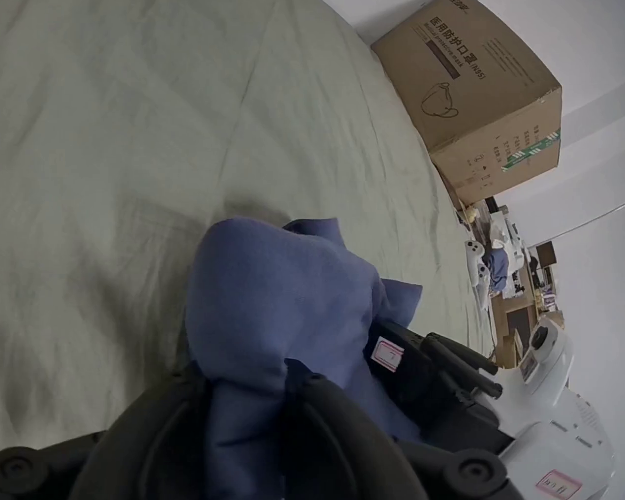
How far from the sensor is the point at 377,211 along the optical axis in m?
0.307

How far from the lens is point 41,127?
0.077 meters

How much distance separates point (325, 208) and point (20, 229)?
0.204 metres

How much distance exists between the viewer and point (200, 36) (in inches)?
7.04

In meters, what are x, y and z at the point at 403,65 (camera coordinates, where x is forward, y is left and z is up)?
(0.858, -0.367, 0.655)

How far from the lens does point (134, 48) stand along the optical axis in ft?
0.416

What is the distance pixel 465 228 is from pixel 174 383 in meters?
0.971

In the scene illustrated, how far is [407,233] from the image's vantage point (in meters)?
0.365

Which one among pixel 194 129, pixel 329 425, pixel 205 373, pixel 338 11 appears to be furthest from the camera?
pixel 338 11

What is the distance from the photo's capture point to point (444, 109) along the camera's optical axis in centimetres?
75.0

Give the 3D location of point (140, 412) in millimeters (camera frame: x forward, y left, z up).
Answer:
(59, 45, -47)

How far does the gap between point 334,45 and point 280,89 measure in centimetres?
36.0

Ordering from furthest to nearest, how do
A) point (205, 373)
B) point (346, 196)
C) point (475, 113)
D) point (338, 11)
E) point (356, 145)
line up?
point (338, 11), point (475, 113), point (356, 145), point (346, 196), point (205, 373)

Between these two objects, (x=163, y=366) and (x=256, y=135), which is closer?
(x=163, y=366)

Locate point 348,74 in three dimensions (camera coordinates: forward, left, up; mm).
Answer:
(446, -80, 315)

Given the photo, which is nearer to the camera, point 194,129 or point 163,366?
point 163,366

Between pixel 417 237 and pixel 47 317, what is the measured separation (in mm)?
410

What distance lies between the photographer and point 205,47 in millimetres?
179

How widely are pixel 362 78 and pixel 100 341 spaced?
613 millimetres

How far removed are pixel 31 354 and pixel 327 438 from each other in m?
0.104

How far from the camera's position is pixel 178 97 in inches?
5.72

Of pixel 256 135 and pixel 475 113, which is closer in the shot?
pixel 256 135

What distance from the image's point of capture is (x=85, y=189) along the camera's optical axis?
92 mm
